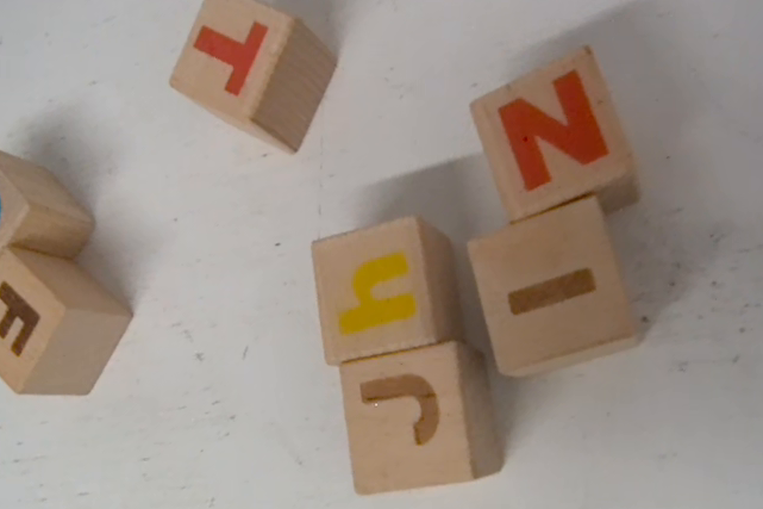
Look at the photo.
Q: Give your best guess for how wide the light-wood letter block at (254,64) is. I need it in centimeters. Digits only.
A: 3.9
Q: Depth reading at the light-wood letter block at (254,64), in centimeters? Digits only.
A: 20.9
